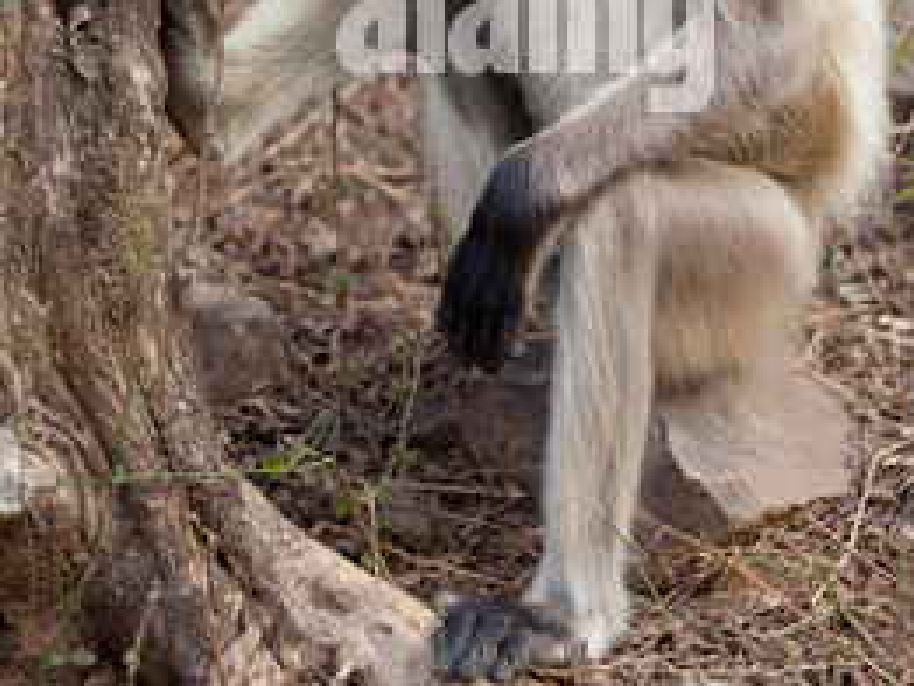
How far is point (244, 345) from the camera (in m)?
4.082
